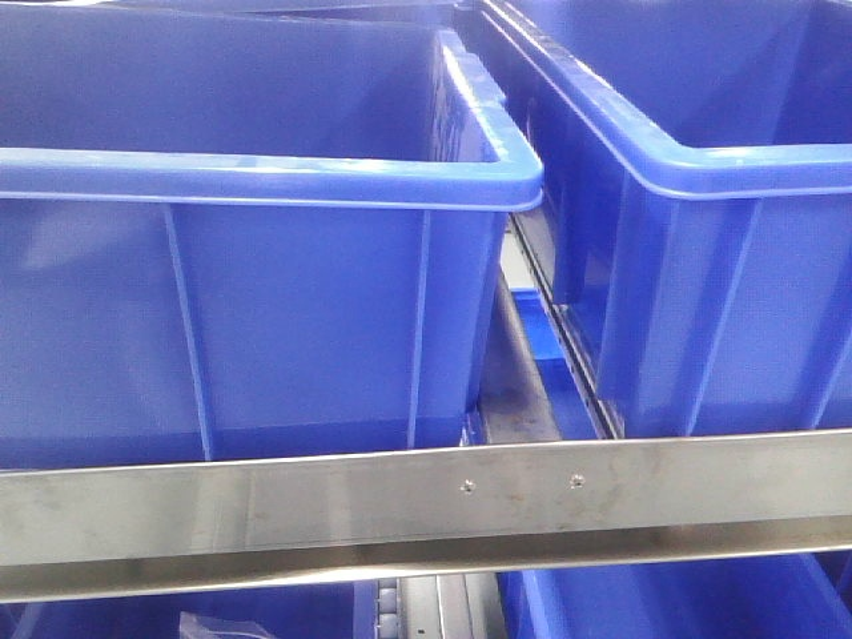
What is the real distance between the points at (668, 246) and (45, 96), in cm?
51.8
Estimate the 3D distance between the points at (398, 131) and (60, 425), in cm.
37.5
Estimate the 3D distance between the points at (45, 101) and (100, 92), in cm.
4.7
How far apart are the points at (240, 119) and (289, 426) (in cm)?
33.8
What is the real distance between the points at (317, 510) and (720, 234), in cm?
23.7
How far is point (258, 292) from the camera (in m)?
0.286
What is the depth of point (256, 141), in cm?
57.3
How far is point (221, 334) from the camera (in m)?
0.296
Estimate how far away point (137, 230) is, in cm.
26.5
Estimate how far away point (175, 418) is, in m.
0.320
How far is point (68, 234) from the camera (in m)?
0.261
